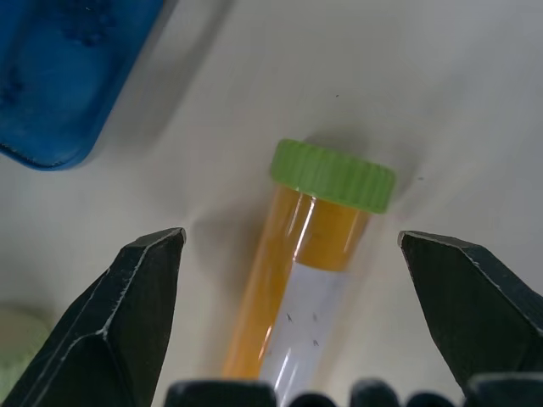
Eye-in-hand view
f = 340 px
Q1. Could you tell me how far apart the spot at (179,108) and the spot at (349,370) really are in centimeters?
A1. 10.8 centimeters

Q2. how far is the spot at (165,121) from the spot at (316,69) in real life
Use centimeters.
A2. 5.2 centimeters

Q3. Checking: how far is the spot at (165,121) from my camera right now in centimeters?
A3. 11.0 centimeters

Q4. For this image, determine the depth of the spot at (165,250). Use centimeters.
A4. 8.3 centimeters

Q5. In three-dimensional space, how far apart are the spot at (499,282) and the spot at (165,250) in centimeters?
A5. 7.3 centimeters

Q6. From where the camera is, is the spot at (286,46) the more distant one compared to the spot at (499,282)? (yes/no)
A6. yes

